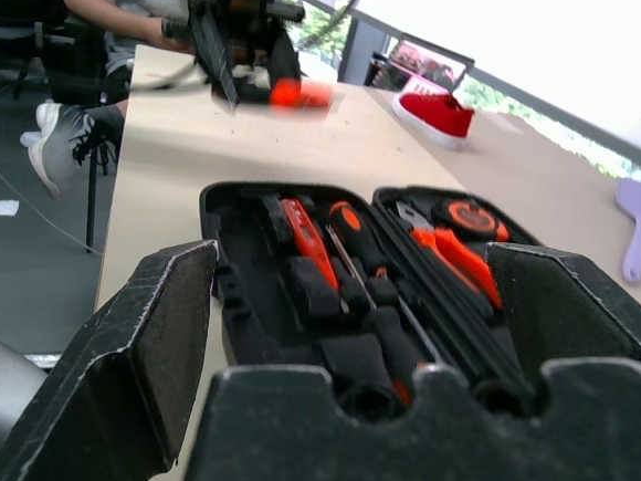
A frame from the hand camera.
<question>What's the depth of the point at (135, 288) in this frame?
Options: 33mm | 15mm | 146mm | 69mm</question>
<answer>69mm</answer>
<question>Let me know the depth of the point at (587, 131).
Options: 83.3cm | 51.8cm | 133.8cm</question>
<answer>83.3cm</answer>
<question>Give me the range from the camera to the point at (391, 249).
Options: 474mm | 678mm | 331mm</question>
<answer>331mm</answer>
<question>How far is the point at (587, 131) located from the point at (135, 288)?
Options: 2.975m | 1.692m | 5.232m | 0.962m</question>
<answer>0.962m</answer>
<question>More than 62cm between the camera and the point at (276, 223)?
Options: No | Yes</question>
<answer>No</answer>
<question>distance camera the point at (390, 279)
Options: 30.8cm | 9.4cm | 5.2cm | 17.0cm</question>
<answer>30.8cm</answer>
